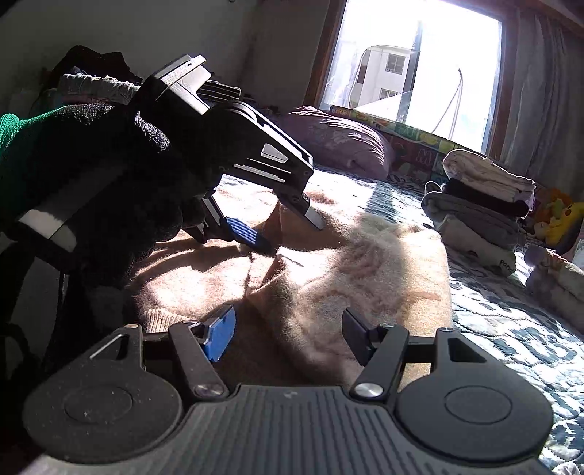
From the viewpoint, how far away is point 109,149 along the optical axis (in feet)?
0.37

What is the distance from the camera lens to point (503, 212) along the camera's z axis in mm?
447

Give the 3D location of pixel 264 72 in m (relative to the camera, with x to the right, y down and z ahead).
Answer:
(-0.208, -1.511, 2.012)

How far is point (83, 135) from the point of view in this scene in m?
0.10

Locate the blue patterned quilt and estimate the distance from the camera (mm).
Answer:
[510, 329], 224 mm

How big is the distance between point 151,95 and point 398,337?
17.7cm

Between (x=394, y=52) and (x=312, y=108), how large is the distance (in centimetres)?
90.0

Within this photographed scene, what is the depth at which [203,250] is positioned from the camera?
239 mm

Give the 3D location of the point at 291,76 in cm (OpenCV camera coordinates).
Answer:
(2.6, -139.9, 191.8)

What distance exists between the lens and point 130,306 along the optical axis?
16.5 cm

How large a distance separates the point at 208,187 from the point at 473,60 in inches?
85.24

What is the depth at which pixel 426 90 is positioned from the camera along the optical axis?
1.49 metres

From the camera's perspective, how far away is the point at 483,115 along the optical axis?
136.4 centimetres

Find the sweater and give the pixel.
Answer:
[346, 263]

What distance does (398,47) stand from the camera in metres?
1.50

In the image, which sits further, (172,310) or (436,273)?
(436,273)

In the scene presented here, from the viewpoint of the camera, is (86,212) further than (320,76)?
No

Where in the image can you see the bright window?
(415, 62)

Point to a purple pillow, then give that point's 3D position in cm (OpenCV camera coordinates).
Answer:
(339, 143), at (26.5, -53.6, 131.7)

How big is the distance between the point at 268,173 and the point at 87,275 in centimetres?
13.5
